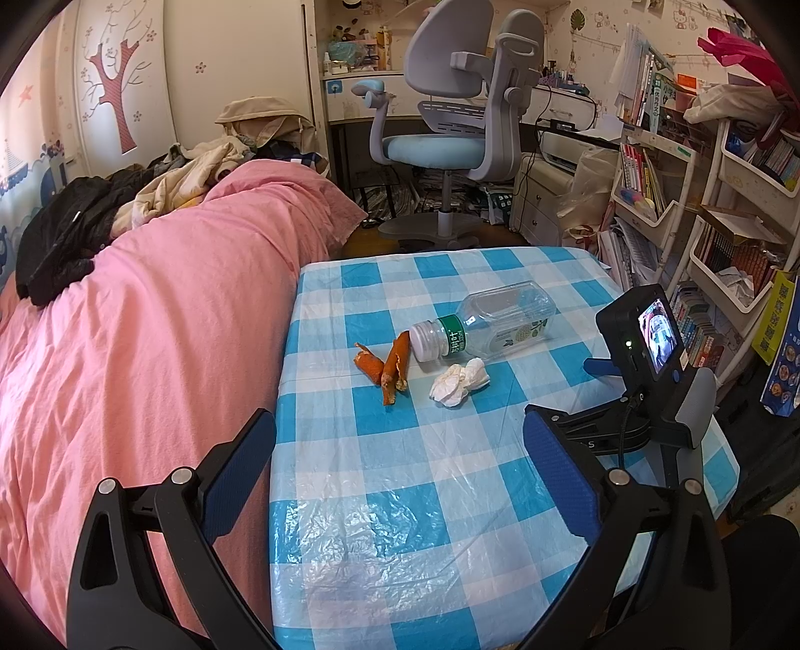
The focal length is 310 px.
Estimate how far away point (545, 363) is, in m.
0.308
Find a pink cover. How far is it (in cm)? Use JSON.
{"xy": [145, 366], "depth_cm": 24.2}
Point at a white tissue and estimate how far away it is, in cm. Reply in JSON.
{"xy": [454, 384], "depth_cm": 27.0}
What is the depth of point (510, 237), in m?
1.356
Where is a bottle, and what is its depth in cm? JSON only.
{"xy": [493, 321], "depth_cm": 28.8}
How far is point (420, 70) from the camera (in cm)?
52.0
